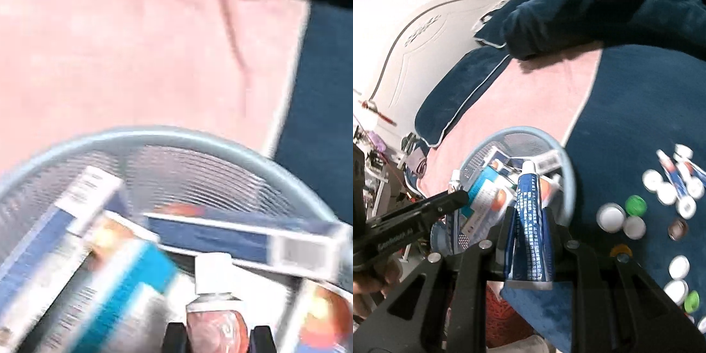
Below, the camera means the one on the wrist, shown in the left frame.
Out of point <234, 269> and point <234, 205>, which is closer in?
point <234, 269>
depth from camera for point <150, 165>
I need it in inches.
10
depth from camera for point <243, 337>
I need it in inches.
4
